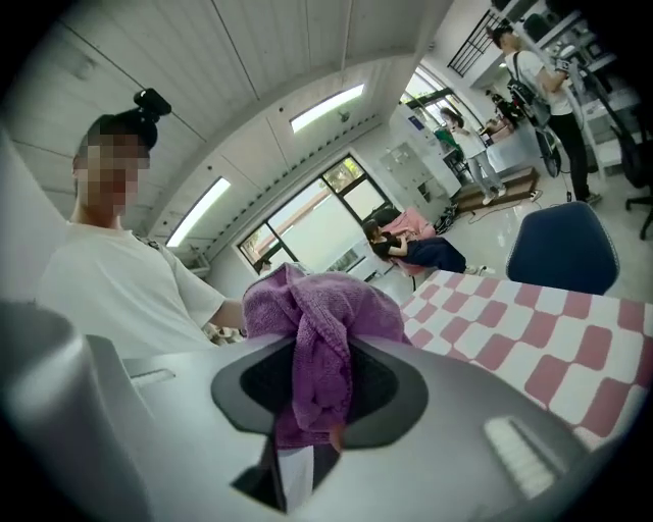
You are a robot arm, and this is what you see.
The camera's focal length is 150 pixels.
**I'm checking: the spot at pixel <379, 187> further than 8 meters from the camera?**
no

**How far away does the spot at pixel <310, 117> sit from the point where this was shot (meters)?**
1.6

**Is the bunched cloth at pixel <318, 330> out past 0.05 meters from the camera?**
yes

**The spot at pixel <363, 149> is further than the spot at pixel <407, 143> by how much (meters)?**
0.5

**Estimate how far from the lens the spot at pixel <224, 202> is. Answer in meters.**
2.6

